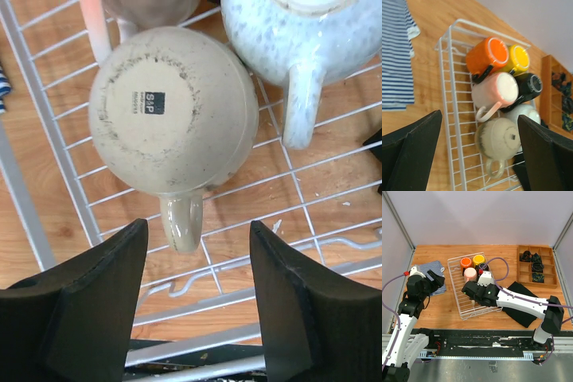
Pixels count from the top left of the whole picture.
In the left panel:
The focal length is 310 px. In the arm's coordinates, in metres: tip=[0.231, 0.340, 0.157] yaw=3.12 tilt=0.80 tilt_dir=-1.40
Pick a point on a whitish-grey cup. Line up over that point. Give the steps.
Whitish-grey cup: pixel (301, 32)
Where the gripper would land: (232, 197)
Offset right in the picture: about 0.046 m
Offset up in the picture: about 0.092 m
Picture right, in the arm's axes = (cos(yaw), sin(yaw)) = (cos(3.12), sin(3.12)) = (-1.000, 0.022)
Picture up, in the arm's axes = (-sin(yaw), cos(yaw)) = (-0.022, -1.000)
Move = offset right * picture right + offset up * picture up = 0.046 * (-1.000, 0.022) + 0.092 * (-0.022, -1.000) = (-0.048, -0.091) m
Goal = tip + move = (0.231, 0.340) + (-0.048, -0.091) = (0.183, 0.249) m
Length of the move = sqrt((-0.048)^2 + (-0.091)^2) = 0.103 m
Already lined up (within 0.02 m)? 0.103 >= 0.02, so no
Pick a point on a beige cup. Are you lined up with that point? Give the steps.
Beige cup: pixel (170, 111)
Where the gripper would land: (232, 197)
Offset right in the picture: about -0.015 m
Offset up in the picture: about 0.057 m
Picture right, in the arm's axes = (cos(yaw), sin(yaw)) = (cos(3.12), sin(3.12)) = (-1.000, 0.022)
Picture up, in the arm's axes = (-sin(yaw), cos(yaw)) = (-0.022, -1.000)
Move = offset right * picture right + offset up * picture up = -0.015 * (-1.000, 0.022) + 0.057 * (-0.022, -1.000) = (0.014, -0.057) m
Goal = tip + move = (0.231, 0.340) + (0.014, -0.057) = (0.245, 0.283) m
Length of the move = sqrt(0.014^2 + (-0.057)^2) = 0.059 m
Lined up (within 0.02 m)? 0.059 >= 0.02, so no
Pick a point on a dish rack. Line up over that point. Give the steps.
Dish rack: pixel (4, 158)
Where the gripper would land: (232, 197)
Offset right in the picture: about -0.137 m
Offset up in the picture: about 0.034 m
Picture right, in the arm's axes = (cos(yaw), sin(yaw)) = (cos(3.12), sin(3.12)) = (-1.000, 0.022)
Picture up, in the arm's axes = (-sin(yaw), cos(yaw)) = (-0.022, -1.000)
Move = offset right * picture right + offset up * picture up = -0.137 * (-1.000, 0.022) + 0.034 * (-0.022, -1.000) = (0.136, -0.037) m
Goal = tip + move = (0.231, 0.340) + (0.136, -0.037) = (0.367, 0.303) m
Length of the move = sqrt(0.136^2 + (-0.037)^2) = 0.141 m
Already lined up (within 0.02 m)? 0.141 >= 0.02, so no
